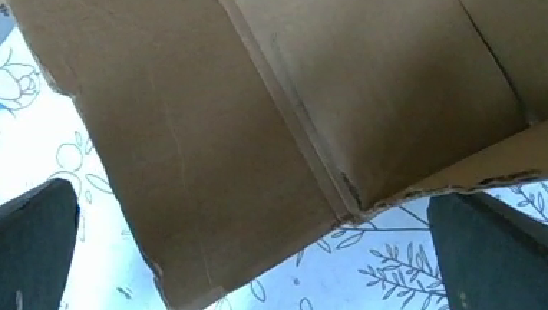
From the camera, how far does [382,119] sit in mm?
156

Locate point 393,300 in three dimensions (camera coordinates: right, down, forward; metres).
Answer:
(0.035, 0.043, 0.186)

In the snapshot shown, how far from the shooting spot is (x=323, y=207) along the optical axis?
0.514 feet

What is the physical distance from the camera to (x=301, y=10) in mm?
159

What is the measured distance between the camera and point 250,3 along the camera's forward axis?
15.9 centimetres

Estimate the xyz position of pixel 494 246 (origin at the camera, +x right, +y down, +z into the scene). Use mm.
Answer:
(38, 16, 111)

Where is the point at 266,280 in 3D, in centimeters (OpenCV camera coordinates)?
(-0.3, 3.8, 19.2)

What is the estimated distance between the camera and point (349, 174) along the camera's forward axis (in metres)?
0.156

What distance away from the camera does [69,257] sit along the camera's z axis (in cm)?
14.1

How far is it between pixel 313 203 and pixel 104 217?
78 millimetres

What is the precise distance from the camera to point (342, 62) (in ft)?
0.516

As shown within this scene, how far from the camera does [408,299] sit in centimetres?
18.6

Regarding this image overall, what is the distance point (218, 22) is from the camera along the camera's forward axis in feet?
0.517
